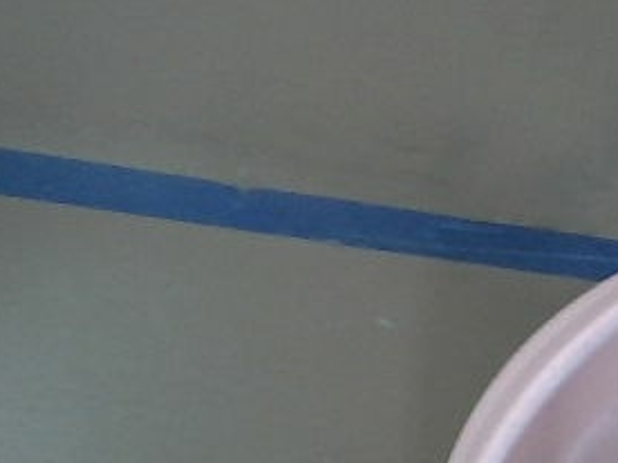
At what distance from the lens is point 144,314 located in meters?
0.223

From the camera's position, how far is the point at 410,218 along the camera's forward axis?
0.228m

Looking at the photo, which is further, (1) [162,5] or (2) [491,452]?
(1) [162,5]

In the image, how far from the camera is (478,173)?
22.9cm

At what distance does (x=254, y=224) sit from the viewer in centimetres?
22.6

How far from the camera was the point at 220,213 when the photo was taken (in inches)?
8.88

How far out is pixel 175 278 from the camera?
0.735 ft

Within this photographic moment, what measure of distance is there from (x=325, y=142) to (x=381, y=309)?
3.9cm

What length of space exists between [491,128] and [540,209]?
2.1 centimetres

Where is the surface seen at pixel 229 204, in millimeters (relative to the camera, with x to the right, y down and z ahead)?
(-17, -6, 226)

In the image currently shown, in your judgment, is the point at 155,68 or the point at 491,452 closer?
the point at 491,452

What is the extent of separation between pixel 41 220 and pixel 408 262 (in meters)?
0.079

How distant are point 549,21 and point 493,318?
68mm

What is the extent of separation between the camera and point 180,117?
22.6cm

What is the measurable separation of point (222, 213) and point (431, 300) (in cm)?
4.9

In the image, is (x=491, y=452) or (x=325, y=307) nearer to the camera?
(x=491, y=452)

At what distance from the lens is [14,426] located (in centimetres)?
22.0

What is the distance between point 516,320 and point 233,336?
6.2 cm

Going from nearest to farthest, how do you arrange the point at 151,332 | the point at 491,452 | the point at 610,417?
the point at 491,452 → the point at 610,417 → the point at 151,332

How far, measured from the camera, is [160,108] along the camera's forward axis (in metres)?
0.226

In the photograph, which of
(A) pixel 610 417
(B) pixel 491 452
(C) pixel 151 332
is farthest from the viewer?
(C) pixel 151 332

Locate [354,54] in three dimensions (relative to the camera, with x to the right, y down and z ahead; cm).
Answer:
(1.0, -3.9, 22.9)

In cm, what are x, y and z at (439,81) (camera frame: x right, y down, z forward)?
(2.9, -3.3, 23.0)
